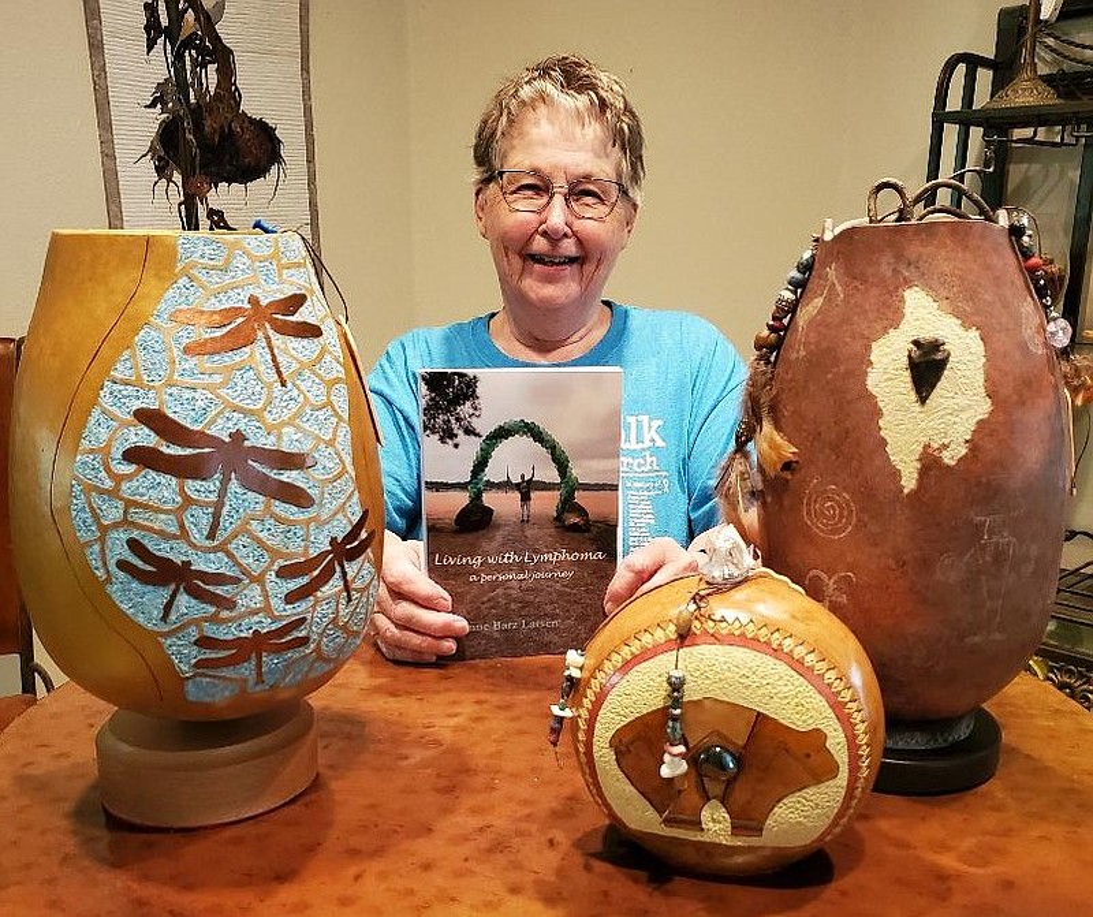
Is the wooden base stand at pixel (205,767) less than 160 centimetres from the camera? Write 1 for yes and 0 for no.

1

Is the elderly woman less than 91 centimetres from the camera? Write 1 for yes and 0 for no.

0

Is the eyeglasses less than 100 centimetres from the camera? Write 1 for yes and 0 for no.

0

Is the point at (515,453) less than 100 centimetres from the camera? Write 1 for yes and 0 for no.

0

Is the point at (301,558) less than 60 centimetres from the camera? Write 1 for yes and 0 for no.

0

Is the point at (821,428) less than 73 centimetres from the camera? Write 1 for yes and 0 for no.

0

